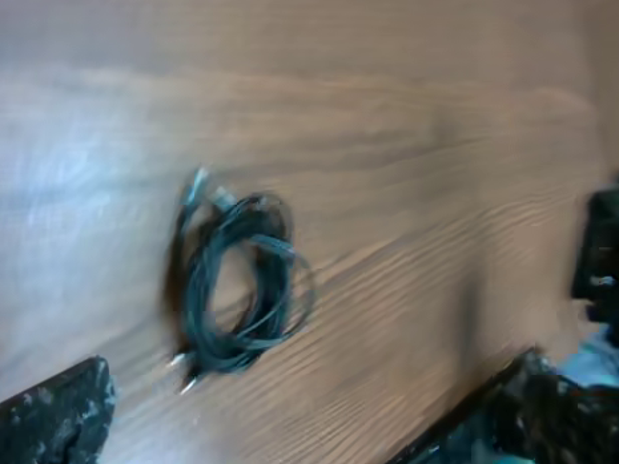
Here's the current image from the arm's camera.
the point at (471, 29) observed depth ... 56 cm
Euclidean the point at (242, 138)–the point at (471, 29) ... 40 cm
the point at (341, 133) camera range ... 40 cm
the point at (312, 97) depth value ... 39 cm
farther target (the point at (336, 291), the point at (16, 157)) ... The point at (336, 291)
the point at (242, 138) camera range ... 34 cm
